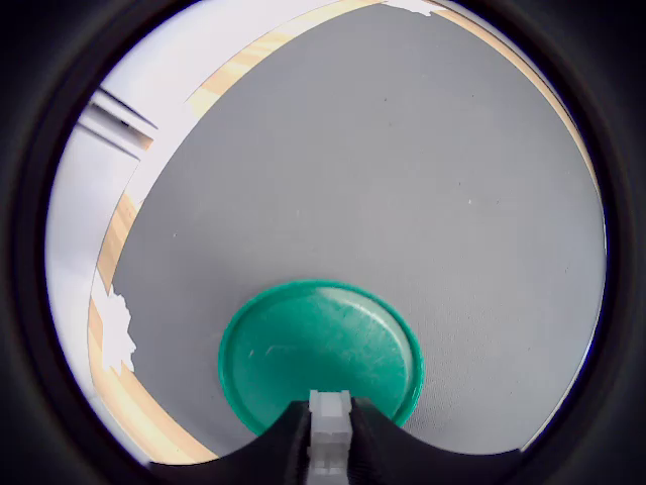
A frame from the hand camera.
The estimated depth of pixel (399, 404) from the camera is 10.2 centimetres.
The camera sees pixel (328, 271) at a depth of 11.2 centimetres.
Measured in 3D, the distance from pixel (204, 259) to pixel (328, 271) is 5.6 centimetres.
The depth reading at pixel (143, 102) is 9.2 centimetres.
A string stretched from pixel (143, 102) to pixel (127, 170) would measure 4.9 centimetres.
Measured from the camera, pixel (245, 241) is 11.6 centimetres away.
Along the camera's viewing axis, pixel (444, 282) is 10.7 centimetres out.
